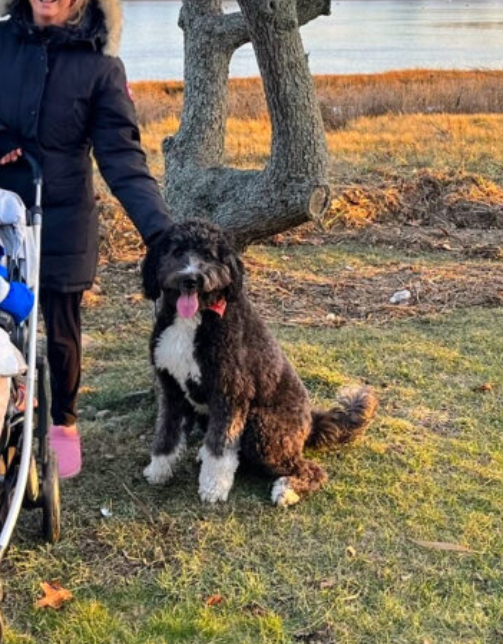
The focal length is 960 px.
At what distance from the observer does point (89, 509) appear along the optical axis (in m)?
4.02

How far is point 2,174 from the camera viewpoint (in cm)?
366

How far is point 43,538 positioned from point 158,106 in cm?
1440

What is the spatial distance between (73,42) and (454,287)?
4468 millimetres

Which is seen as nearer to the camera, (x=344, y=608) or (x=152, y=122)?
(x=344, y=608)

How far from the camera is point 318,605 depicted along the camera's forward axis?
136 inches

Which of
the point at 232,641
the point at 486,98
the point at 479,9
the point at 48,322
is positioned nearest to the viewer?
the point at 232,641

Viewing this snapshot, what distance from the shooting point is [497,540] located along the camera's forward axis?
3905 millimetres

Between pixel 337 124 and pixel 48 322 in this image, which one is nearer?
pixel 48 322

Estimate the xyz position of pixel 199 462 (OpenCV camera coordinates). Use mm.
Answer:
(-229, 595, 4316)

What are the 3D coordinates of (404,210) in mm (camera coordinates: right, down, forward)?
(1488, -1102, 9386)

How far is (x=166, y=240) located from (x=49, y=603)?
1.31 meters

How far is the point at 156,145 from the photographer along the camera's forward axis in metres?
13.2

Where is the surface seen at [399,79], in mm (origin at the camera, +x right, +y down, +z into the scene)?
(3412, -5591, 21800)

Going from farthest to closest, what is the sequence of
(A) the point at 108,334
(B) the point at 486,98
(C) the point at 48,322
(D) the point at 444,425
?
(B) the point at 486,98, (A) the point at 108,334, (D) the point at 444,425, (C) the point at 48,322

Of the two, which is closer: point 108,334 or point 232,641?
point 232,641

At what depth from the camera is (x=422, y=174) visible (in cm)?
1018

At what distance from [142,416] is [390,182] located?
19.8ft

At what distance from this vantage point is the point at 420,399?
528 cm

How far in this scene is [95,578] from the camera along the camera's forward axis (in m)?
3.58

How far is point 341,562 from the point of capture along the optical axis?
3.72 meters

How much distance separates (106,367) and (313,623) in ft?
8.54

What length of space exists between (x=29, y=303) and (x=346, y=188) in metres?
6.90
